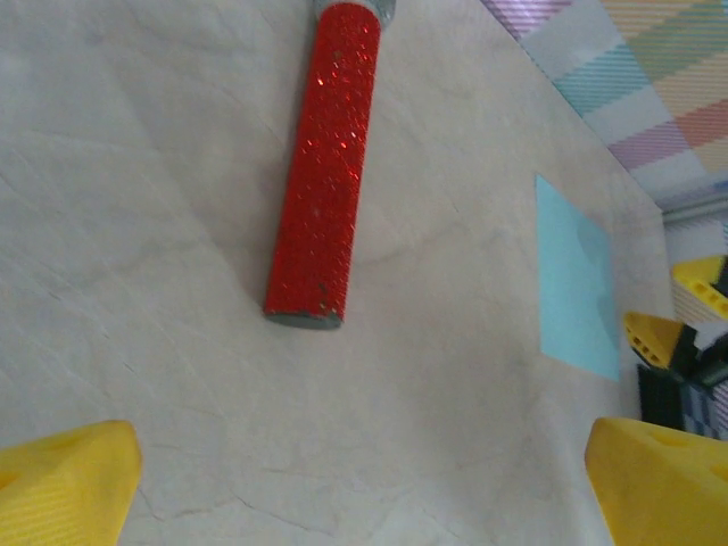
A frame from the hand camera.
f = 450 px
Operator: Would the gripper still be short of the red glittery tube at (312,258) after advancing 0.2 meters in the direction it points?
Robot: No.
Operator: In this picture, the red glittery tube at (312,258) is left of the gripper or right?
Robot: Left.
